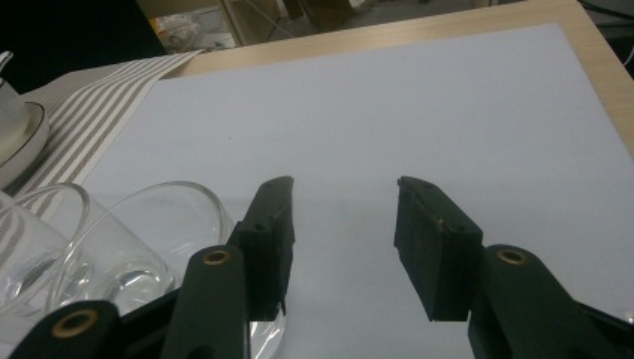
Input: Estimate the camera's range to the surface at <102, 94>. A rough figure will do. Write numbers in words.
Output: forty-three centimetres
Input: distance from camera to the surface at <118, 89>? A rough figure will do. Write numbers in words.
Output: forty-three centimetres
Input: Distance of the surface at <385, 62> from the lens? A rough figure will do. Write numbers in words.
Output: thirty-one centimetres
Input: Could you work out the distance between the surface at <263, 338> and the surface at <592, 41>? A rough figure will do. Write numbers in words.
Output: thirty-seven centimetres
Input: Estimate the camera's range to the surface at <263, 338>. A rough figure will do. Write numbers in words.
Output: seventeen centimetres
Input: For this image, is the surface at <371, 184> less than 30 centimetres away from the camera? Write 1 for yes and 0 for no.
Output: 1
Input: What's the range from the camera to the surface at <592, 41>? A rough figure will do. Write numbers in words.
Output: twenty-nine centimetres
